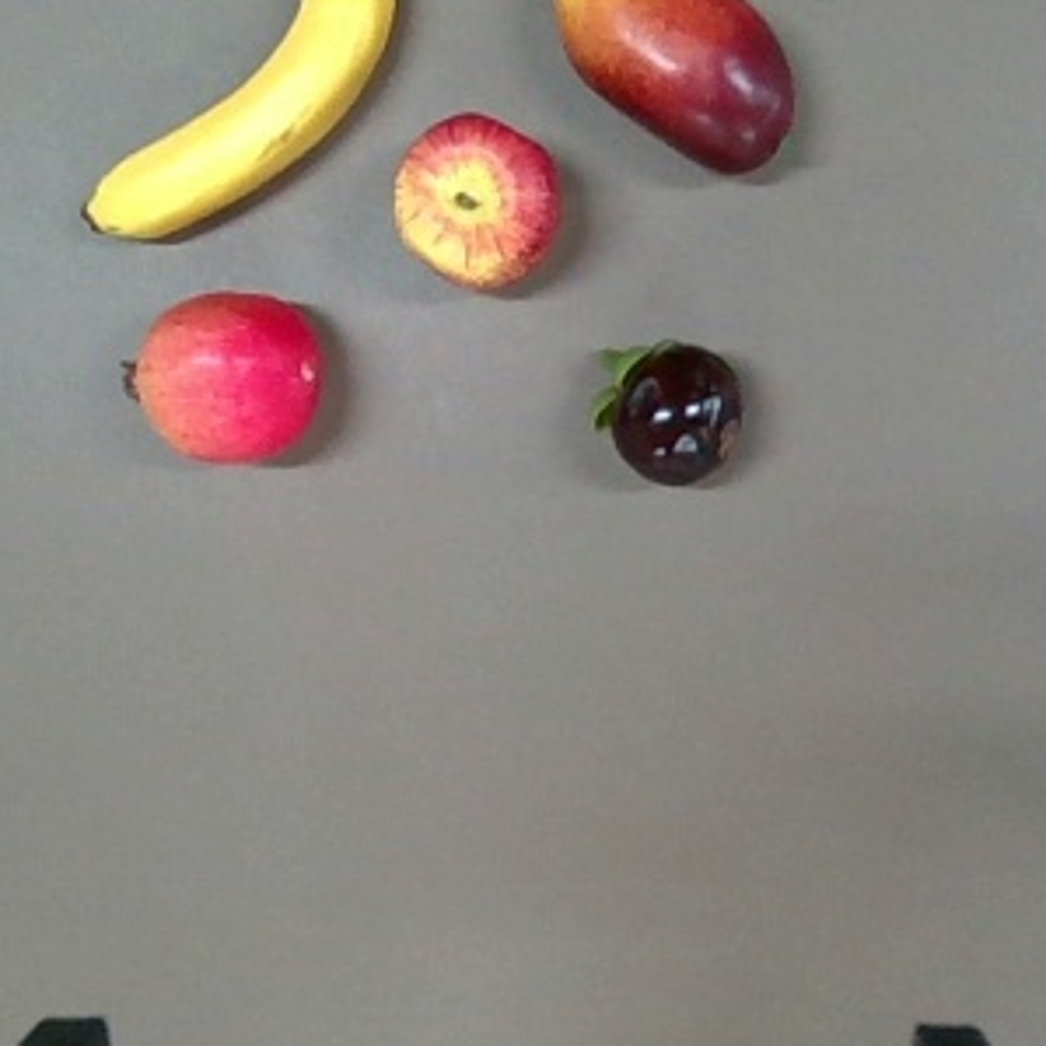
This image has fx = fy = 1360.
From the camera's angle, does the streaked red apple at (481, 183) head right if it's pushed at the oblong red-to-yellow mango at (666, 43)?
Yes.
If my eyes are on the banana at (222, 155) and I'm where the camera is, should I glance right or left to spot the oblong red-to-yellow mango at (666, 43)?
Right.
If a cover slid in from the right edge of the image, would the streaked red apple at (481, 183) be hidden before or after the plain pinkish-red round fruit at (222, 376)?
Before.
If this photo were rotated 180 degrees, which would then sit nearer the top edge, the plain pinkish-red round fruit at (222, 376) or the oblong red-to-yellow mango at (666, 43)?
The plain pinkish-red round fruit.
